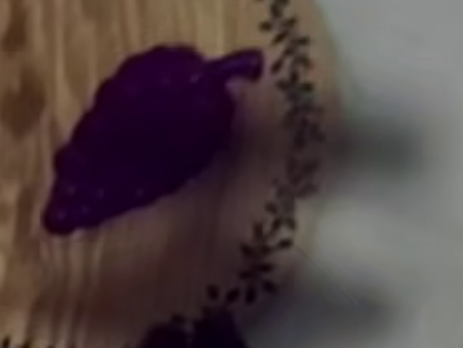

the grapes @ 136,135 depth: 35.7 centimetres.
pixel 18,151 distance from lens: 40.5 centimetres.
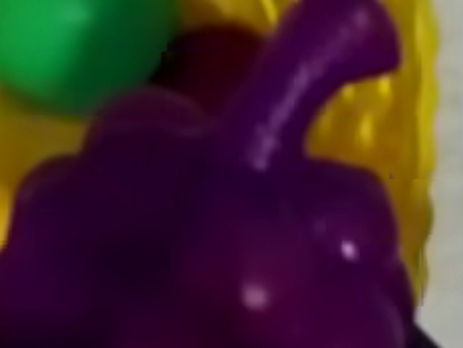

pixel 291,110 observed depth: 9.6 centimetres.
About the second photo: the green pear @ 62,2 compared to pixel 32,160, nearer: The green pear @ 62,2.
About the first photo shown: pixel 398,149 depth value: 39.1 centimetres.
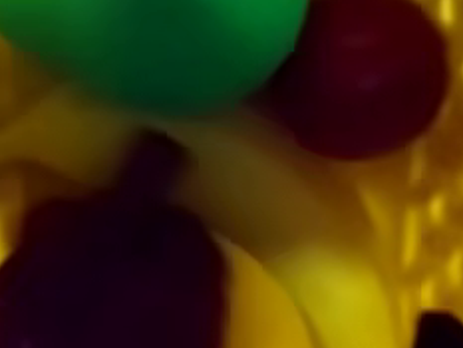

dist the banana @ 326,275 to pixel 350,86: 5.5 centimetres.
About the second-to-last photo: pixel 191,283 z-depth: 9.3 centimetres.
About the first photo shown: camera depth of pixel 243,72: 37.6 centimetres.
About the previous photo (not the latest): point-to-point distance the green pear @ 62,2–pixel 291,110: 13.8 centimetres.
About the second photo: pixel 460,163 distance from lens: 30.6 centimetres.
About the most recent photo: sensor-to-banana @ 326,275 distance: 21.1 centimetres.
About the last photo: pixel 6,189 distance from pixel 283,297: 9.2 centimetres.
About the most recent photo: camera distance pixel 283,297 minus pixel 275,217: 3.9 centimetres.
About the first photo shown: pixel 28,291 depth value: 39.2 centimetres.
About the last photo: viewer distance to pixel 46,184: 20.9 centimetres.
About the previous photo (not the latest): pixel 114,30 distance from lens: 22.1 centimetres.
